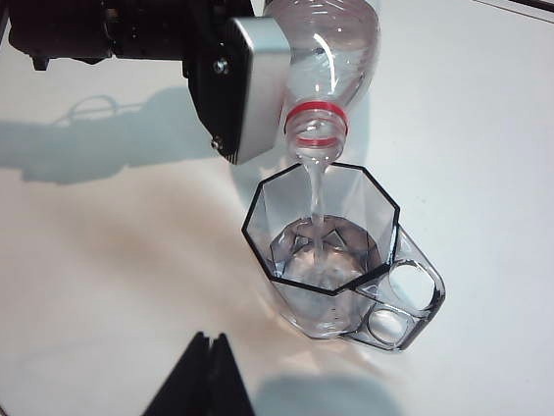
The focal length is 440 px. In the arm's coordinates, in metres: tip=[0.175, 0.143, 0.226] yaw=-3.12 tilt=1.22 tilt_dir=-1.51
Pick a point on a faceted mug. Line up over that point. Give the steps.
Faceted mug: at (331, 260)
Where the gripper would land: below the picture
Offset right in the picture ≈ 0.042 m
Offset up in the picture ≈ 0.124 m
Picture right, in the arm's axes = (cos(yaw), sin(yaw)) = (cos(-3.12), sin(-3.12)) = (-1.000, -0.022)
Picture up, in the arm's axes = (-sin(yaw), cos(yaw)) = (0.022, -1.000)
Move = offset right · picture right + offset up · picture up = 0.042 · (-1.000, -0.022) + 0.124 · (0.022, -1.000) = (-0.039, -0.125) m
Goal = tip + move = (0.175, 0.143) + (-0.039, -0.125) = (0.136, 0.018) m
Distance to move = √((-0.039)² + (-0.125)²) = 0.131 m
Lined up already (within 0.02 m)? 0.131 ≥ 0.02, so no
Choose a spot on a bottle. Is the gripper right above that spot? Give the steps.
Bottle: at (327, 43)
Where the gripper would land: below the picture
Offset right in the picture ≈ 0.037 m
Offset up in the picture ≈ 0.154 m
Picture right, in the arm's axes = (cos(yaw), sin(yaw)) = (cos(-3.12), sin(-3.12)) = (-1.000, -0.022)
Picture up, in the arm's axes = (-sin(yaw), cos(yaw)) = (0.022, -1.000)
Move = offset right · picture right + offset up · picture up = 0.037 · (-1.000, -0.022) + 0.154 · (0.022, -1.000) = (-0.034, -0.155) m
Goal = tip + move = (0.175, 0.143) + (-0.034, -0.155) = (0.141, -0.012) m
Distance to move = √((-0.034)² + (-0.155)²) = 0.159 m
Lined up (within 0.02 m)? 0.159 ≥ 0.02, so no
